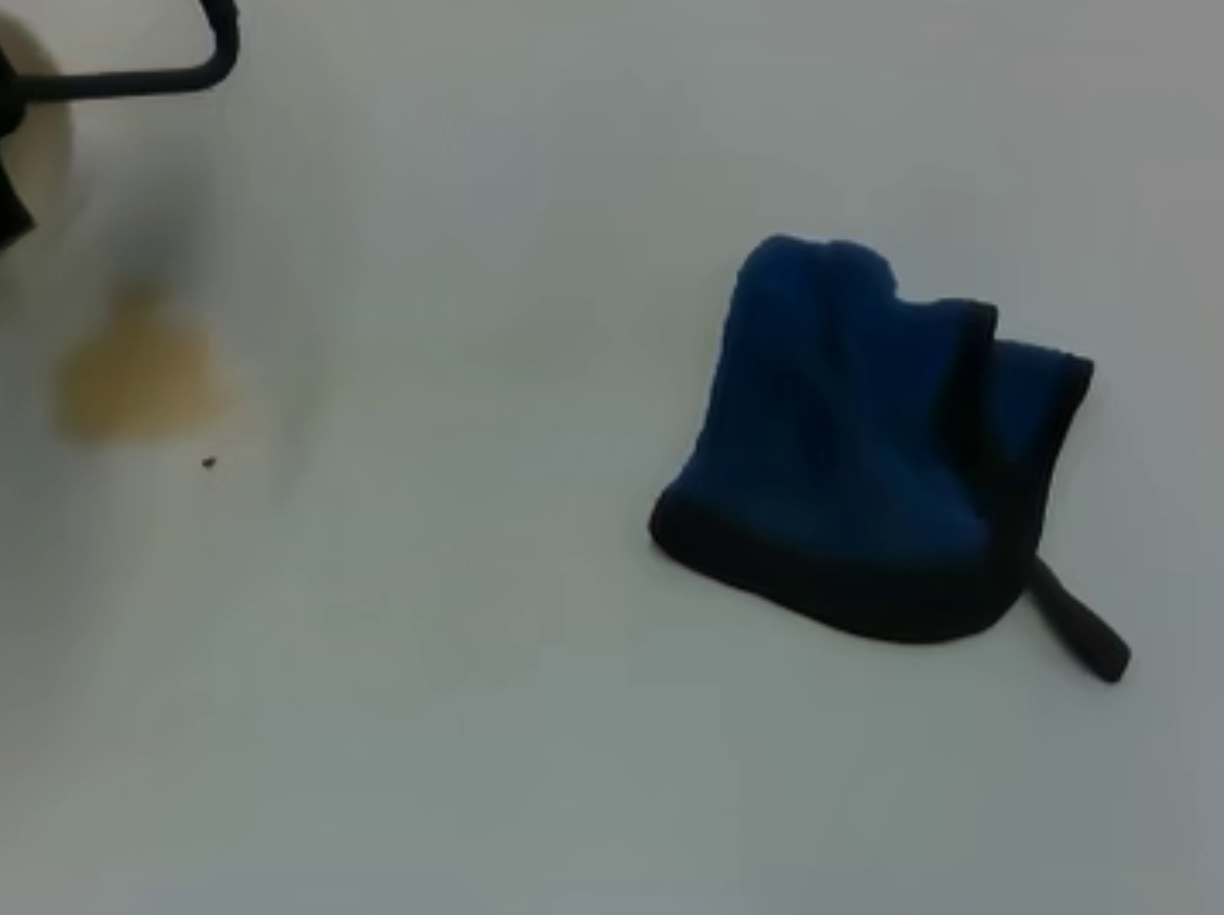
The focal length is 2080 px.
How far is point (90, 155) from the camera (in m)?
0.670
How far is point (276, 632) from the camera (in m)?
0.570
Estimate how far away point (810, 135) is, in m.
0.666
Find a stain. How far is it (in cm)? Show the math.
Location: (138, 382)
Endpoints: (59, 370), (210, 360)
Size in pixels = sqrt((210 - 59)^2 + (370 - 360)^2) = 151 px
Physical size: about 4.5 cm
Distance from the camera = focal length * physical size / size in pixels = 2080 * 4.5 / 151 = 62.0 cm
